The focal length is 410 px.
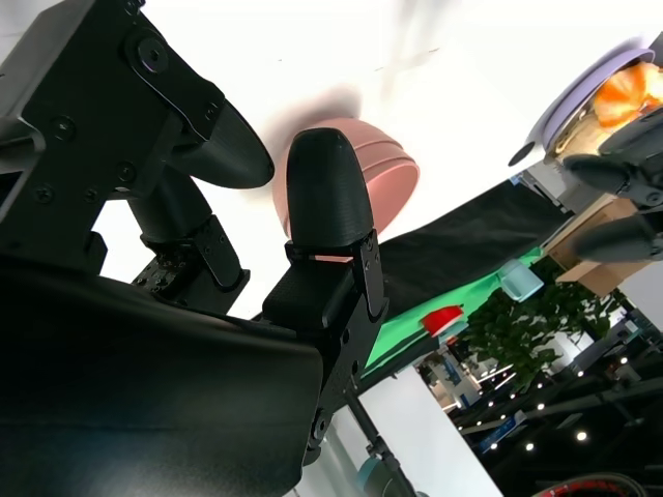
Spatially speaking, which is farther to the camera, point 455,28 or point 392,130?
point 392,130

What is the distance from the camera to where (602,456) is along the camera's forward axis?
4.832 metres

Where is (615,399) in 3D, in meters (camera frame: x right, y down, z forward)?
(3.506, 1.842, 5.024)

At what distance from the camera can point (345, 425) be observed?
2016mm

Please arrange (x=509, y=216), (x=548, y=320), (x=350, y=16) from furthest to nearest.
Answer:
(x=548, y=320) → (x=509, y=216) → (x=350, y=16)

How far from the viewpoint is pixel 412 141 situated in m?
0.461

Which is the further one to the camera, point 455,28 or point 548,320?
point 548,320

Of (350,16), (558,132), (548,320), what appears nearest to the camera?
(350,16)

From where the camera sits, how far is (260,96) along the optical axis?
280 millimetres

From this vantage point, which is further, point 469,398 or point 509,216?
point 469,398

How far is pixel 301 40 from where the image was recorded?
0.863 feet

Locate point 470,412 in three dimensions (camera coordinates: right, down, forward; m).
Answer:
(1.897, 2.242, 5.645)

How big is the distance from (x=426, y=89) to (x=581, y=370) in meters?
6.034

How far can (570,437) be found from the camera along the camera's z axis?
16.864 feet

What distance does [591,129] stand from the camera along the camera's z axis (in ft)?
2.076

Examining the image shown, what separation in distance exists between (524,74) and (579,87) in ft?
0.513

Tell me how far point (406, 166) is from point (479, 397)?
6027 mm

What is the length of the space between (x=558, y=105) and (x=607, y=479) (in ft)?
17.493

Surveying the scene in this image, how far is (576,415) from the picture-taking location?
5175mm

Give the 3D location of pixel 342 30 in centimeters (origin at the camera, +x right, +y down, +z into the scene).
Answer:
(0.6, -15.0, 27.5)

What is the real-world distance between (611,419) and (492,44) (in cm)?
609.0

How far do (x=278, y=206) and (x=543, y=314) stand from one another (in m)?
3.851

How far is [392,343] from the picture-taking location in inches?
39.00
